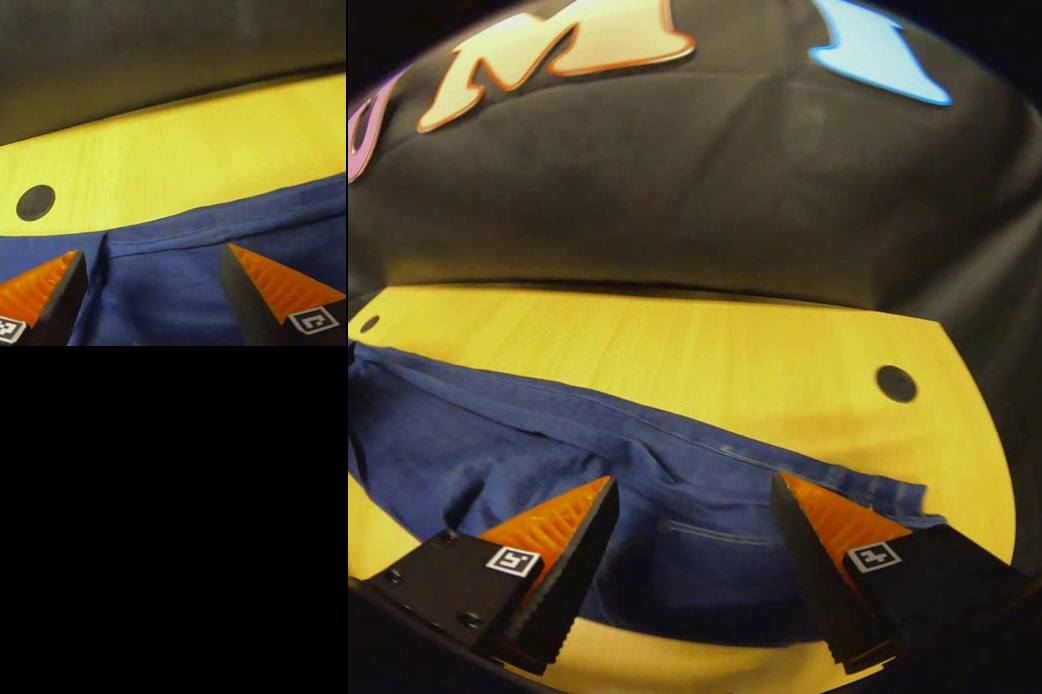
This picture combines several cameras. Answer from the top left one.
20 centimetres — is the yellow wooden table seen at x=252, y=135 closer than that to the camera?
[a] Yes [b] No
[b] No
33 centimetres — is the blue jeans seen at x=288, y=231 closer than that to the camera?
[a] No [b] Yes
[b] Yes
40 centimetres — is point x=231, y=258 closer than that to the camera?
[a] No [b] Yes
[b] Yes
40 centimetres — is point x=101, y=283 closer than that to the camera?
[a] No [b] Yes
[b] Yes
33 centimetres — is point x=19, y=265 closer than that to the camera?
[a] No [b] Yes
[b] Yes
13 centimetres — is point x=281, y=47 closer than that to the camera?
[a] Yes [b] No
[b] No
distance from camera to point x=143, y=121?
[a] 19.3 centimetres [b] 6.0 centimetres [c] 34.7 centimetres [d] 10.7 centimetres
[c] 34.7 centimetres
